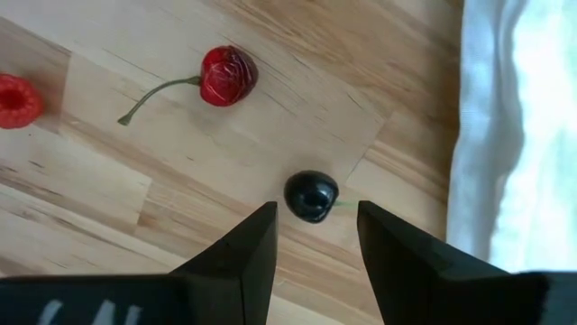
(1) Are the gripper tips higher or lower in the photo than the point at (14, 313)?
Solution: higher
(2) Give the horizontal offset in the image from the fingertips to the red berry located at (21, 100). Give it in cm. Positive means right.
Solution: -12.6
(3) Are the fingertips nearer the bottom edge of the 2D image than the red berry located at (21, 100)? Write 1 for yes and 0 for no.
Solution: 1
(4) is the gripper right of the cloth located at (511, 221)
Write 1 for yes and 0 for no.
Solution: 0
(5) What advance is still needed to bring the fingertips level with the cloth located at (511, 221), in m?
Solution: 0.019
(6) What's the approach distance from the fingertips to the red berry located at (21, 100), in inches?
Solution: 1.1
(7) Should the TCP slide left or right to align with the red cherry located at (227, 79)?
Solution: left
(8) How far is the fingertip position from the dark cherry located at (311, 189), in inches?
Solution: 0.8
